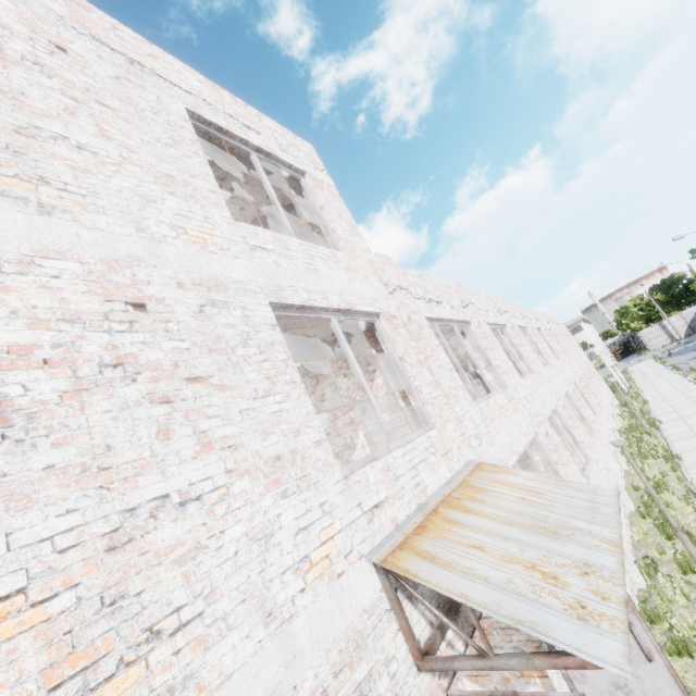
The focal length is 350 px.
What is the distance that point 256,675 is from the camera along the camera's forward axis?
2195 mm

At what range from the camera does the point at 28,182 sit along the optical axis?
2.84 m

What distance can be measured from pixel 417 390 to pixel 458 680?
5098 millimetres

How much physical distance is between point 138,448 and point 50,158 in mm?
2759

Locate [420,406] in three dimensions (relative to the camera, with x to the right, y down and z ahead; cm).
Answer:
(120, 96, 576)

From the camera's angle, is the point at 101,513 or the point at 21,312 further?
the point at 21,312

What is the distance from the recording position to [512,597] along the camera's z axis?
2.74m

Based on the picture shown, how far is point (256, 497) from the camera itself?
2.81m

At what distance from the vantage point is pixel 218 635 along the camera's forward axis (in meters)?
2.17

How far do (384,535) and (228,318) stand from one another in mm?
2750

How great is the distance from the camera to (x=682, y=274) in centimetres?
5528

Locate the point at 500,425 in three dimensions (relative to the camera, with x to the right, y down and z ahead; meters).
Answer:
(3.32, 1.69, 7.57)

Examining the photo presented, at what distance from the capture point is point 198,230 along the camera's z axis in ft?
13.1

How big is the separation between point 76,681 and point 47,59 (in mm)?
5432

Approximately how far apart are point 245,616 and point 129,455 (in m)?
1.32

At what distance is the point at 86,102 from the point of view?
377 centimetres

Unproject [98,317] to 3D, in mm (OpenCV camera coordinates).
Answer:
(-1912, -237, 2666)

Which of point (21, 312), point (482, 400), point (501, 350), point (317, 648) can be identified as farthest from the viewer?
point (501, 350)

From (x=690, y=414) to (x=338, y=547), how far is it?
2402cm

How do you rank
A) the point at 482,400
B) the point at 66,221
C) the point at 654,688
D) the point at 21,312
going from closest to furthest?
the point at 21,312, the point at 66,221, the point at 654,688, the point at 482,400

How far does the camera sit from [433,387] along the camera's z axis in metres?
6.18

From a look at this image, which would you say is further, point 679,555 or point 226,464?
point 679,555

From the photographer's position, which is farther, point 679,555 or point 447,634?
point 679,555
